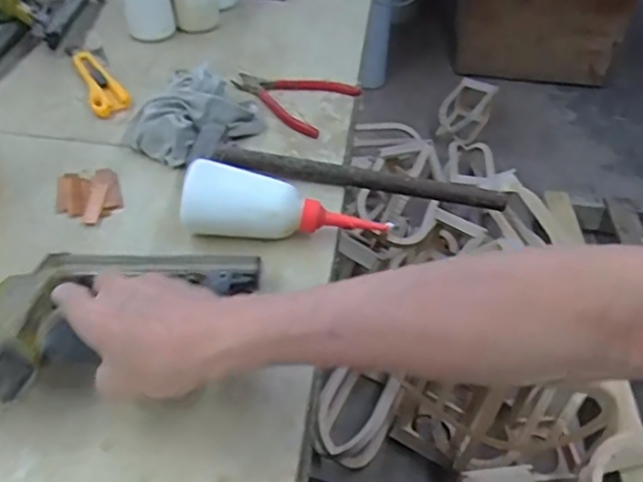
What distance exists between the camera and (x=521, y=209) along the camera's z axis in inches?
52.85

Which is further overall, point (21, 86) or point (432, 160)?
point (432, 160)

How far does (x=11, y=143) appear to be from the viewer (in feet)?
2.042

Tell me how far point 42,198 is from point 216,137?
0.580ft

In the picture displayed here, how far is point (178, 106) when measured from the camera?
0.614 meters

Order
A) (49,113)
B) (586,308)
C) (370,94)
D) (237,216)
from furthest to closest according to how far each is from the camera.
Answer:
(370,94) > (49,113) > (237,216) > (586,308)

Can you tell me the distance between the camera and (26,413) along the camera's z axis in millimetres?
405

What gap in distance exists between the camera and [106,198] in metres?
0.570

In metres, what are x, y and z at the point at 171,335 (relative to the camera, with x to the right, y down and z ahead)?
(-0.083, 0.053, 0.329)

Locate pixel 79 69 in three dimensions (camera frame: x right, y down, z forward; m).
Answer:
(-0.303, -0.214, 0.741)

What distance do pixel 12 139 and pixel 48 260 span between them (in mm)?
219

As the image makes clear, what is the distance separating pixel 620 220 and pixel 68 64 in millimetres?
1325

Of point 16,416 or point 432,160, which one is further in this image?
point 432,160

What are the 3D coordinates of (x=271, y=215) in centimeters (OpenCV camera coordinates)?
(-4.2, -2.1, 50.4)

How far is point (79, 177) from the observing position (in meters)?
0.595

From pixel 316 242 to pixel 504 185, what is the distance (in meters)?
0.906

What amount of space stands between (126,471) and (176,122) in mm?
354

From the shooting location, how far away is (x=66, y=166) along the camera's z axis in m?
0.609

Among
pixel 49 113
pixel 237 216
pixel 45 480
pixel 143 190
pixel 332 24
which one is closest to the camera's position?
pixel 45 480

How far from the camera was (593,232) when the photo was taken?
1574 millimetres

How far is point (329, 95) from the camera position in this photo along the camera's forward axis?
28.32 inches

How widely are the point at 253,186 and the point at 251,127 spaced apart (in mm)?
174

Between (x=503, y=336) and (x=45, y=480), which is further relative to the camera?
(x=45, y=480)
